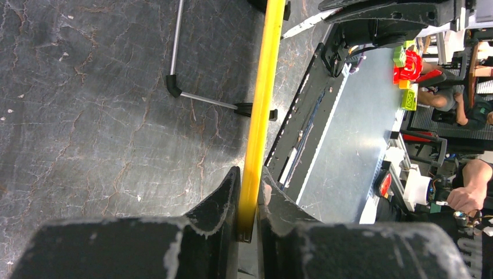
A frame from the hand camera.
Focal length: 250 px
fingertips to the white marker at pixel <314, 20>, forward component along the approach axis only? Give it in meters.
0.201 m
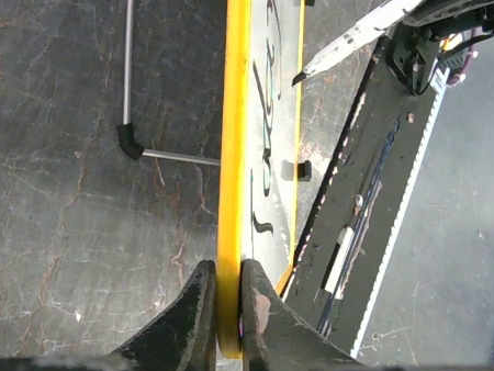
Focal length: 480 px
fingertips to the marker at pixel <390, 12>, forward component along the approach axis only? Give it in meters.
0.099 m
